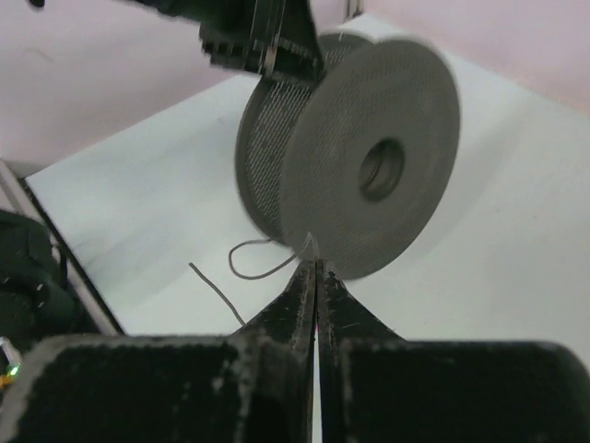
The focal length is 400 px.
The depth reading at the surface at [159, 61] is 67.2 centimetres.
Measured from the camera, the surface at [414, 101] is 30.9 centimetres away.
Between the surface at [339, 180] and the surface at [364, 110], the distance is 5.4 centimetres.
